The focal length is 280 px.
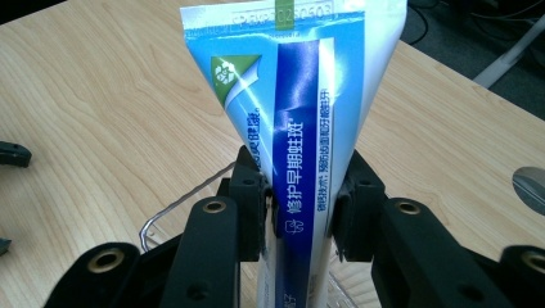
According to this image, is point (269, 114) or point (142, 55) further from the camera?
point (142, 55)

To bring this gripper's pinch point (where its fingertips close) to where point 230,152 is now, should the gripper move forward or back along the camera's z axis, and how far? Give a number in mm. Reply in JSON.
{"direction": "forward", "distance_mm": 142}

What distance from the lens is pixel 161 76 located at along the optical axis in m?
0.300

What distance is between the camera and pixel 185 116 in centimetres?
27.3

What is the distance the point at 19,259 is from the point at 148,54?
227mm

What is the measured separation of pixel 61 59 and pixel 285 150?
349 mm

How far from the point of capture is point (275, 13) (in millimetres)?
72

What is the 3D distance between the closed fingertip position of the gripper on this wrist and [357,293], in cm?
13.6

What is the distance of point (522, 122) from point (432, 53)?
4.058 ft

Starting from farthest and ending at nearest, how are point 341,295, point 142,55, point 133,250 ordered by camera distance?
point 142,55 > point 341,295 > point 133,250

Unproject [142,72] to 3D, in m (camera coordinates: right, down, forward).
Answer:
(-0.141, -0.088, 0.302)

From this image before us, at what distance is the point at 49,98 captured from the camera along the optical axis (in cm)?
28.1

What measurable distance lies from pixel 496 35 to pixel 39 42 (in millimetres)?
1838

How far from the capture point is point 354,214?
0.077 m

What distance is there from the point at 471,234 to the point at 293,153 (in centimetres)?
21.9

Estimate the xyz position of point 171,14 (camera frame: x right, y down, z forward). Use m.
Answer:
(-0.129, -0.180, 0.358)

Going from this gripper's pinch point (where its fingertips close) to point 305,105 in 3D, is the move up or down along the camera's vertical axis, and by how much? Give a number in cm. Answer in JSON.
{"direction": "up", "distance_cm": 1.9}

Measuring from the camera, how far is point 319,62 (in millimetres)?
73

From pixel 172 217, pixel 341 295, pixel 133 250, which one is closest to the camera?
pixel 133 250

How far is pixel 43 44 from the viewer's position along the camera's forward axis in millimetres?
322

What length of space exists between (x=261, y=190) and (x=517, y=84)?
1629 millimetres

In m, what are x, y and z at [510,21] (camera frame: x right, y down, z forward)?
(1.218, -0.678, 1.417)

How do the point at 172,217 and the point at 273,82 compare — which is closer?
the point at 273,82

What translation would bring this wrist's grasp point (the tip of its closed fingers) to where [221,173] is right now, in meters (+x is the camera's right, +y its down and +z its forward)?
(-0.052, 0.011, 0.130)

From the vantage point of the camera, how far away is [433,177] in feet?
0.810

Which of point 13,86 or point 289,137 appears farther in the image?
point 13,86

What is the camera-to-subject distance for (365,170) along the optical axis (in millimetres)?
84
